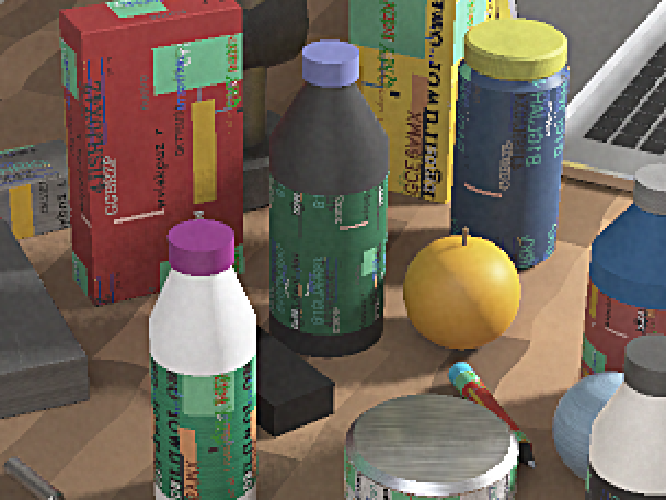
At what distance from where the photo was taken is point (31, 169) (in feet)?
4.025

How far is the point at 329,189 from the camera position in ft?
3.496

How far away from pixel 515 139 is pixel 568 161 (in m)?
0.159

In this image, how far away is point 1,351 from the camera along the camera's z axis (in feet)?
3.491

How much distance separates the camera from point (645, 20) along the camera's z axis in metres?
1.489

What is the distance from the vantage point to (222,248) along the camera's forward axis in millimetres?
919

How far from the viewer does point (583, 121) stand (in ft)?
4.448

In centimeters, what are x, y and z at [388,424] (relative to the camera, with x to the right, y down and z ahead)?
(2.7, 8.6, 99.9)

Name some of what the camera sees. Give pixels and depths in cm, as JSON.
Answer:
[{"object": "bottle", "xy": [653, 277], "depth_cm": 99.8}]

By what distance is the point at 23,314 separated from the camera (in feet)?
3.599

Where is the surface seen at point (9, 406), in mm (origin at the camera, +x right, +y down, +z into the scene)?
(-168, 81, 1058)

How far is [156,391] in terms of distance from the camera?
3.131 feet
